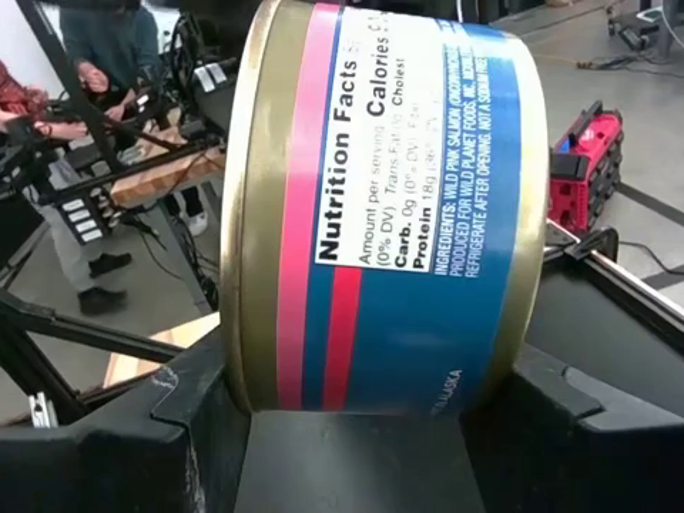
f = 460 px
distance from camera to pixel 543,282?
About 26.2 in
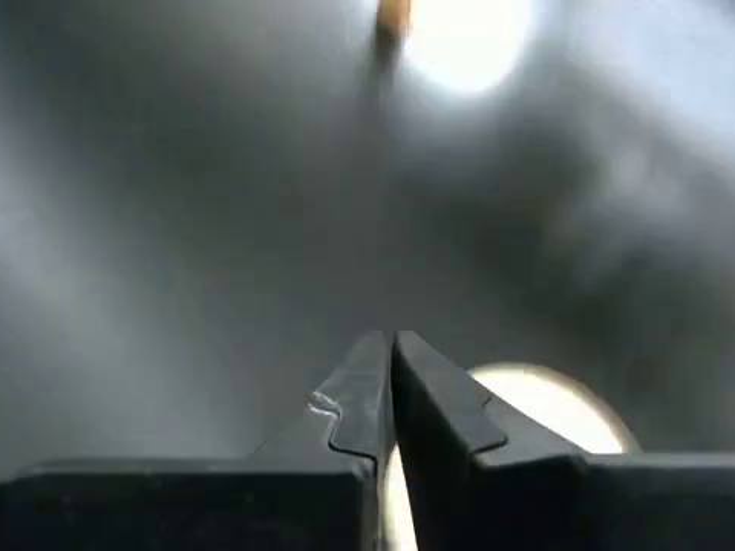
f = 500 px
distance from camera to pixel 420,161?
About 10.6 in
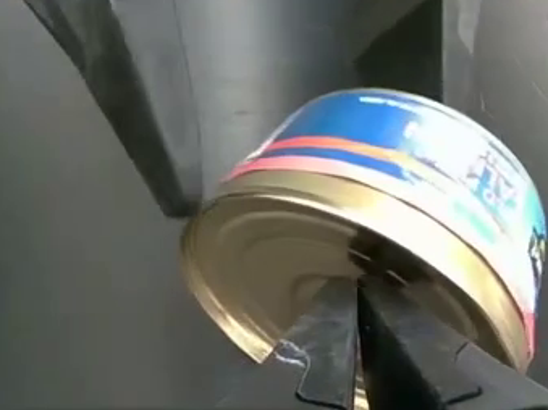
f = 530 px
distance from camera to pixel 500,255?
About 3.7 in
